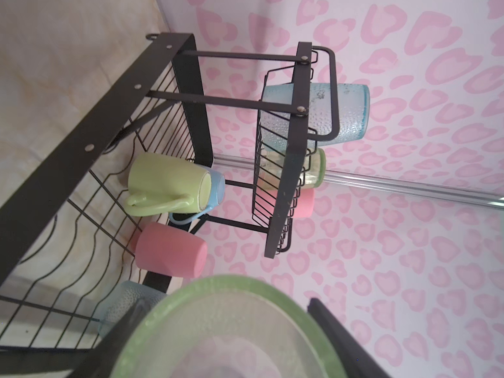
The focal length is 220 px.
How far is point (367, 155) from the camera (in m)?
0.654
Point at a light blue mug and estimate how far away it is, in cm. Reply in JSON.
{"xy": [218, 182], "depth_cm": 40.6}
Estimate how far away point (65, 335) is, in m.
0.255
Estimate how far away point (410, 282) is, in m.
0.656
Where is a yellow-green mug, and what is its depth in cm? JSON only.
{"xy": [168, 183], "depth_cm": 30.2}
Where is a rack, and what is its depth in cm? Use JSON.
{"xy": [39, 270], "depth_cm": 21.3}
